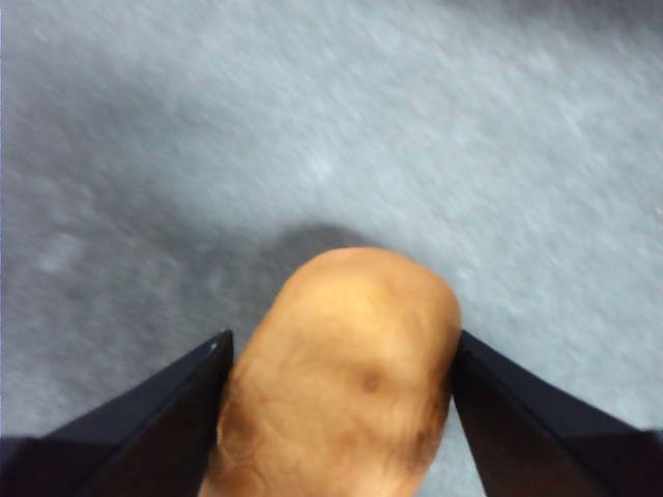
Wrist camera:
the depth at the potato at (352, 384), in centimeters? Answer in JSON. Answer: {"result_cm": 10.2}
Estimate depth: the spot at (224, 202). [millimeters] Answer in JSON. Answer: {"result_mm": 176}
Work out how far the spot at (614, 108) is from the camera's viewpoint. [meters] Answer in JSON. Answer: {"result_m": 0.173}
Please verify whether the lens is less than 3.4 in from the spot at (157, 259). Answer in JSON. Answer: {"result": false}
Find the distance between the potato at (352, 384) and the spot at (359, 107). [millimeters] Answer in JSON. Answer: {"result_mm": 112}
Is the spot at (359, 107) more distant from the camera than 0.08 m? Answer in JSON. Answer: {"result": true}
